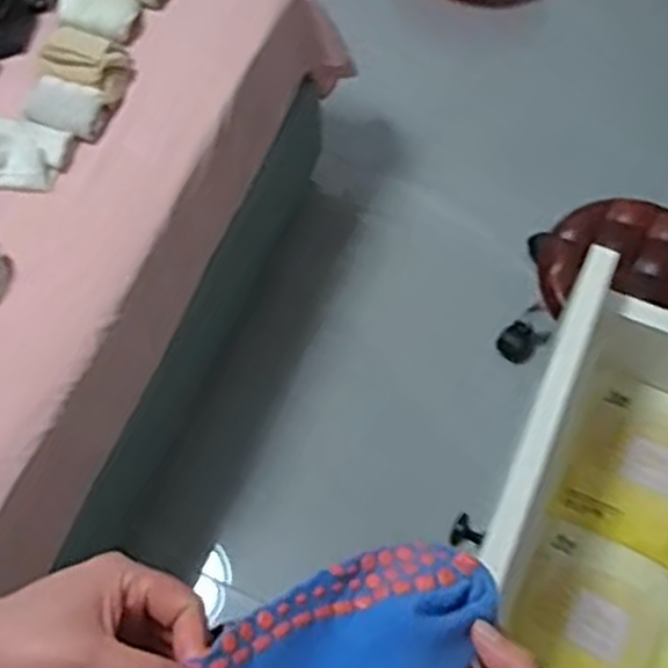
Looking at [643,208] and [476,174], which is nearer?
[643,208]

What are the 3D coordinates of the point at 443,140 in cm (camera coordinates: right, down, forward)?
(22.0, -39.3, 184.7)

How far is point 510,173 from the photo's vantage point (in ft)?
5.905

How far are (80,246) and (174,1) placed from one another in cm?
37.4

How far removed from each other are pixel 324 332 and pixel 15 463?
34.80 inches

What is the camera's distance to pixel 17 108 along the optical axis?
1.115 metres

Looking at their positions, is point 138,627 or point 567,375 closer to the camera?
point 138,627

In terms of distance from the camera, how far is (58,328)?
1.046 m

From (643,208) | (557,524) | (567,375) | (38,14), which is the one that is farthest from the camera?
(643,208)

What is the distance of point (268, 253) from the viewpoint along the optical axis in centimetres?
164.2

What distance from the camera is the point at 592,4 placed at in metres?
1.911

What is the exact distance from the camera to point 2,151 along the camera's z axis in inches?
42.34

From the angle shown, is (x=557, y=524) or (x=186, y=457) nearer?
(x=557, y=524)

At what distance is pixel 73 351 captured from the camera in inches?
40.87

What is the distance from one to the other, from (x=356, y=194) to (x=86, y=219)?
809 millimetres

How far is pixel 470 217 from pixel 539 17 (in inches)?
19.63

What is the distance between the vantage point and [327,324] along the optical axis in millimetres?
1797

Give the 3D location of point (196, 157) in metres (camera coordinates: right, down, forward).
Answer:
(-0.173, -0.222, 1.128)

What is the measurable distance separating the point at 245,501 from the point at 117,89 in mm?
883

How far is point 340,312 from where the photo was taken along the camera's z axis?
70.66 inches

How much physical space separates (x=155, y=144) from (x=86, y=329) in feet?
0.831

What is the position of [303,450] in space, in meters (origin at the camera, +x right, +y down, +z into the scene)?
(-0.061, 0.219, 1.766)

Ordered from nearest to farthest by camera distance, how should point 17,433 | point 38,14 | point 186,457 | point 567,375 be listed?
point 567,375 < point 17,433 < point 38,14 < point 186,457
